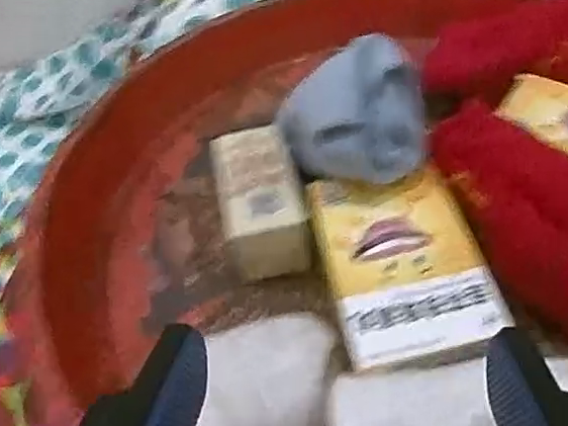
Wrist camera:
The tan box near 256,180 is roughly thirty-two millimetres across.
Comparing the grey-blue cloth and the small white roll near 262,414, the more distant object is the grey-blue cloth.
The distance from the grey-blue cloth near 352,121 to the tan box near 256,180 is fifty-four millimetres.
